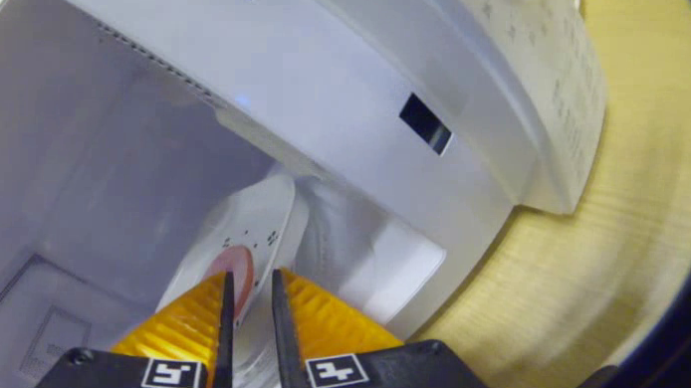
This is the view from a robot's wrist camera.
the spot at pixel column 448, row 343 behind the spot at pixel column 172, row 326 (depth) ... 7 centimetres
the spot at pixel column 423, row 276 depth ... 13 centimetres
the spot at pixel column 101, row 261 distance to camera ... 28 centimetres
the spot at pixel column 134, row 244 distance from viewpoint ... 31 centimetres
